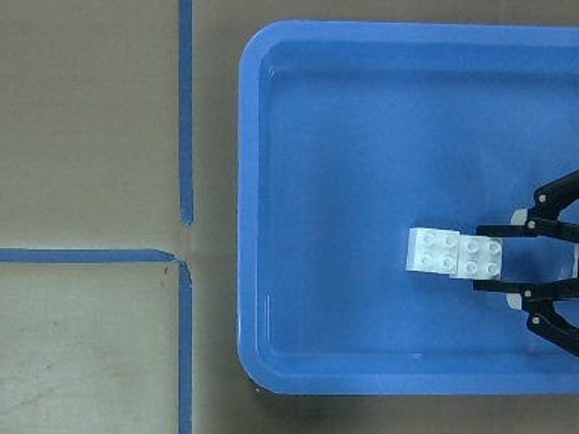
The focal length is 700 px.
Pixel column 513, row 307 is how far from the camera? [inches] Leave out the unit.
20.2
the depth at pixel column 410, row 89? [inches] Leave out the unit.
21.6
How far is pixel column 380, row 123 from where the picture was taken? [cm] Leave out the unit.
54.4
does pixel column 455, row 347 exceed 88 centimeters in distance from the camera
Nope.
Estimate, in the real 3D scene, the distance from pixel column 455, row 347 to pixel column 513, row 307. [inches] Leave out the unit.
2.2
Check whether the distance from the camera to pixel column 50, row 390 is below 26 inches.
Yep.
